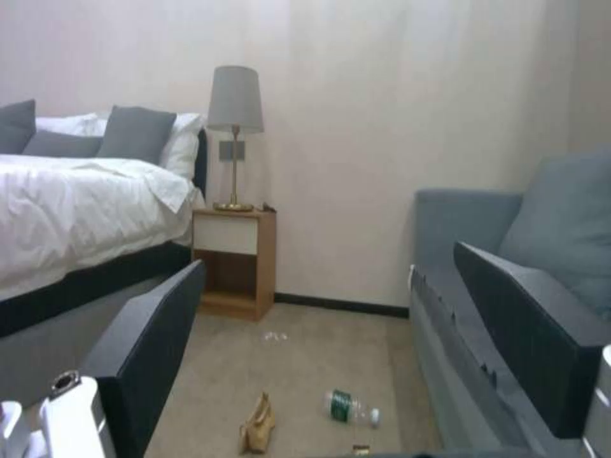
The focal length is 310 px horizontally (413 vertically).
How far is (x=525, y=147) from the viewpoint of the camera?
1.69 m

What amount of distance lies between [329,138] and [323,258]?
0.55 metres

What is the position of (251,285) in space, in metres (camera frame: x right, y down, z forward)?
(-0.329, 0.278, 1.927)

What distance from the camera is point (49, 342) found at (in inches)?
39.39

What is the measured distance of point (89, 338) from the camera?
1.15 metres

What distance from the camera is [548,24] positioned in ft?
5.32

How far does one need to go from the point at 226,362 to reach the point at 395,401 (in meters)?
0.66

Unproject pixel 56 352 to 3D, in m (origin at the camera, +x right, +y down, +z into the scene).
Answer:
(-0.822, 0.314, 1.027)

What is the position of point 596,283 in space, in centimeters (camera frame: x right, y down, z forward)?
(87.4, 13.0, 93.3)

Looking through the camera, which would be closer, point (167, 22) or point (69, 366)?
point (69, 366)

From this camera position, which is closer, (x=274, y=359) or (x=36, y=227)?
(x=36, y=227)

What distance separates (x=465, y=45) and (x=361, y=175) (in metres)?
0.77

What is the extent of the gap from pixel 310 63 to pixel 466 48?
0.86 meters

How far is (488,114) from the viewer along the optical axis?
67.25 inches

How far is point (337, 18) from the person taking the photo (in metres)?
1.82

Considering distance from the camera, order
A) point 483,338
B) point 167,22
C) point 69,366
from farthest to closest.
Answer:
point 167,22, point 69,366, point 483,338

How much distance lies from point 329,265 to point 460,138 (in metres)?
0.92

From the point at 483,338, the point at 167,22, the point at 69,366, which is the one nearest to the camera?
the point at 483,338

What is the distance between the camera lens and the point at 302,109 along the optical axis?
1900 millimetres

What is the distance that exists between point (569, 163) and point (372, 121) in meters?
0.93

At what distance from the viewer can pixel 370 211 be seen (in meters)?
1.86

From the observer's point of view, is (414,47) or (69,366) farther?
(414,47)

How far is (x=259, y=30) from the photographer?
1.92 metres
